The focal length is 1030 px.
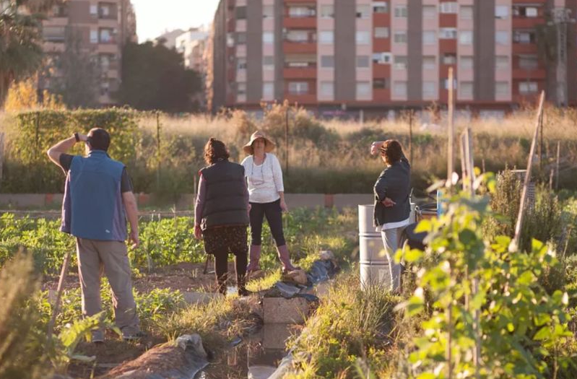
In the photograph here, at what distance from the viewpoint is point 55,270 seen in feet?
46.9

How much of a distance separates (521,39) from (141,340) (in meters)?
74.4

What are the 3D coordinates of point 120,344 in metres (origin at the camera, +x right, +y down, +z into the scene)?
(-1.47, 1.36, 9.02)

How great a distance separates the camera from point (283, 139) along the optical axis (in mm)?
33139

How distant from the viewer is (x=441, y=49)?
259 feet

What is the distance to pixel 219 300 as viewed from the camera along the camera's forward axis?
10.8 m

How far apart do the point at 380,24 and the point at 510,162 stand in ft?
171

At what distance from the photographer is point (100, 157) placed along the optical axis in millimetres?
8974

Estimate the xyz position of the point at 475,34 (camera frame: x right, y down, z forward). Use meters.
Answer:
(14.39, -11.95, 79.65)

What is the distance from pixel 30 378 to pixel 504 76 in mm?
76675

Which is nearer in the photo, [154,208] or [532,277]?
[532,277]

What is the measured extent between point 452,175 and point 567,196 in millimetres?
20372

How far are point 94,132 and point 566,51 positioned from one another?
7090cm

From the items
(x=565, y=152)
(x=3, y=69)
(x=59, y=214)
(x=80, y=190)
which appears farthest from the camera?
(x=3, y=69)

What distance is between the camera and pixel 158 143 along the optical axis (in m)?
26.7

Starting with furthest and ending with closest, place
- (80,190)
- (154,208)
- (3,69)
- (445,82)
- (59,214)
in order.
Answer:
1. (445,82)
2. (3,69)
3. (154,208)
4. (59,214)
5. (80,190)

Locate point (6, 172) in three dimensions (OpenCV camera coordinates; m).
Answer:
(-7.41, -0.45, 27.08)

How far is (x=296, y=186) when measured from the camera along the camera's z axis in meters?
26.5

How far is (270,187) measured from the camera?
1283 cm

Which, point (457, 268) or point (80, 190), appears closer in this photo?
point (457, 268)

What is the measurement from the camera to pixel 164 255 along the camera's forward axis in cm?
1497

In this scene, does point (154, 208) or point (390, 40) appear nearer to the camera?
point (154, 208)

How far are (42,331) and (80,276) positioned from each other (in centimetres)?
163
